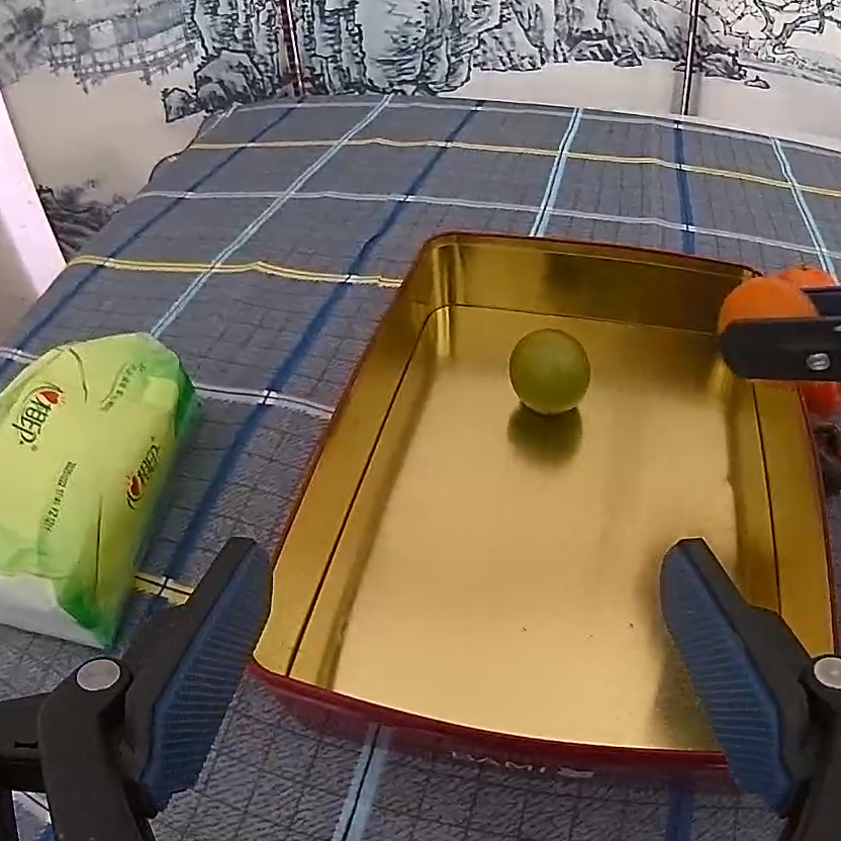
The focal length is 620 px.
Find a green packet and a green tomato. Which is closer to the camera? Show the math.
Green packet: pixel (40, 533), depth: about 18.0 cm
Green tomato: pixel (551, 373), depth: about 26.3 cm
Compare the depths: 18.0 < 26.3
Closer to the camera: green packet
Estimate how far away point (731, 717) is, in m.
0.08
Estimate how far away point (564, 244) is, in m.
0.30
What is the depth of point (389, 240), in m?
0.40
